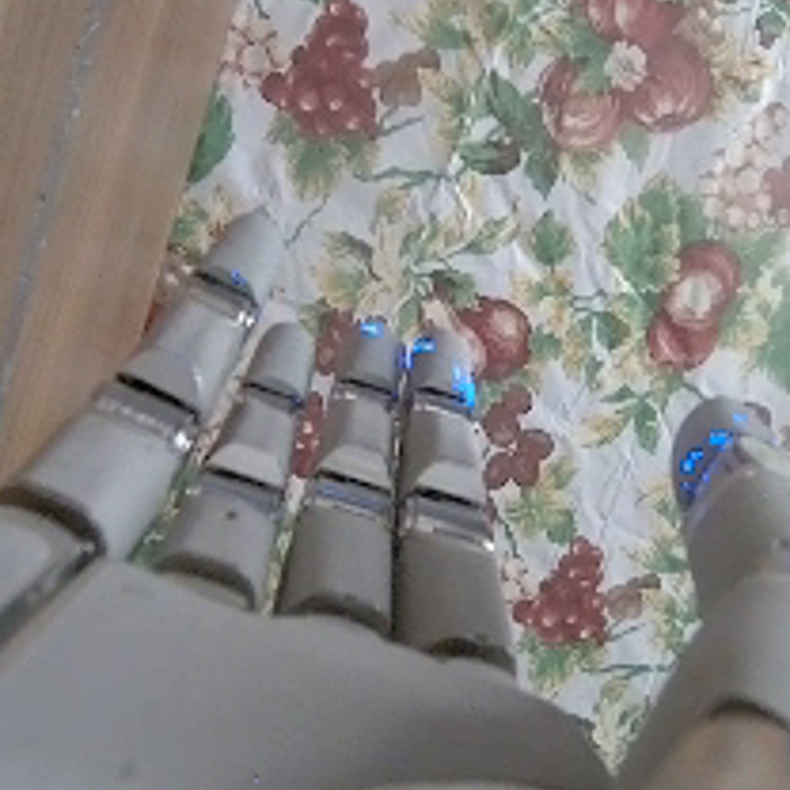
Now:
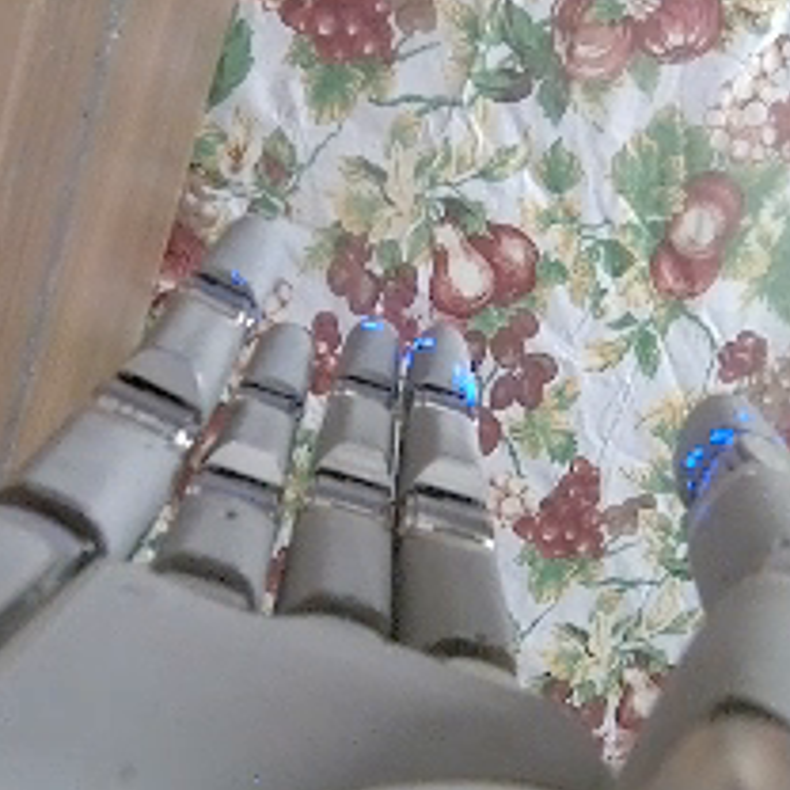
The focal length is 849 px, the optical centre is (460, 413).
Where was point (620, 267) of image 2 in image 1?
[616, 339]
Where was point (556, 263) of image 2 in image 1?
[549, 337]
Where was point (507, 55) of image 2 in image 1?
[493, 127]
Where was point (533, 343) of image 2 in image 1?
[527, 419]
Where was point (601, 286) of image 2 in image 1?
[597, 359]
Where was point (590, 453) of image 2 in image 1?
[590, 533]
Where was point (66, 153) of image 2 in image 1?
[21, 238]
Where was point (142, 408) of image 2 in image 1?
on the gripper
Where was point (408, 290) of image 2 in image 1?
hidden
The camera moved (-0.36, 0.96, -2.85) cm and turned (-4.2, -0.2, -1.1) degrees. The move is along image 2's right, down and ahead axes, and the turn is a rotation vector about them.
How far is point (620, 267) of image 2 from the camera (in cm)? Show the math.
Match in image 1: (616, 339)
Lens distortion: small, but non-square pixels can throw off triangulation
Depth ≈ 67.8 cm
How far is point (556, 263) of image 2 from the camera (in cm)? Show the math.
Match in image 1: (549, 337)
Lens distortion: small, but non-square pixels can throw off triangulation
Depth ≈ 67.2 cm
